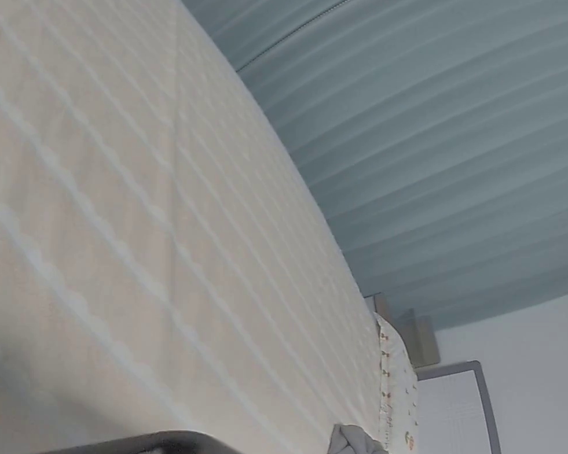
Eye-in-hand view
farther of the spot at pixel (431, 384) and the spot at pixel (253, 343): spot at pixel (431, 384)
the spot at pixel (113, 81) minus the spot at pixel (43, 233) depth (cm): 17.6
sensor-to-spot at pixel (325, 161) distance (cm): 140.4
the spot at pixel (167, 191) depth from viewpoint (cm): 35.3
